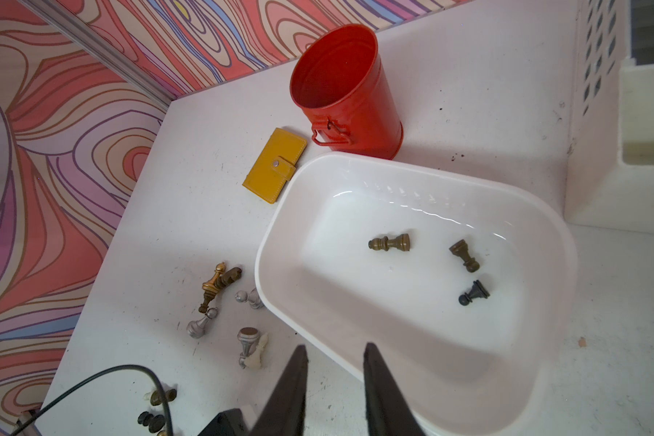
Would the hand remain short of the shallow white plastic storage box at (x=566, y=256) following a 1.4 in forward move along its axis?
Answer: Yes.
to reach the shallow white plastic storage box at (x=566, y=256) do the jaws go right?
Answer: Yes.
